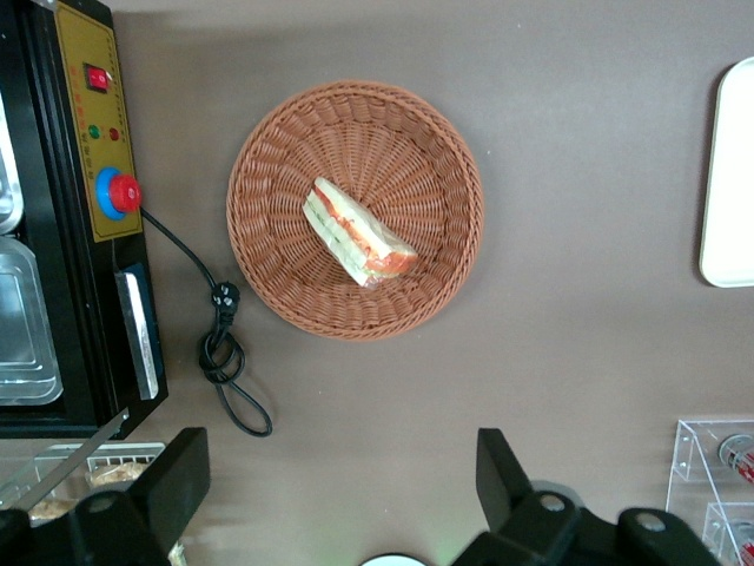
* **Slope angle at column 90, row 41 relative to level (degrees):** 85
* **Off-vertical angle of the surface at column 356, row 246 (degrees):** 44
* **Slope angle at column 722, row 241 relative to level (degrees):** 1
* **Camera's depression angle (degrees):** 76
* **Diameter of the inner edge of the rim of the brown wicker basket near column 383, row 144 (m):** 0.272
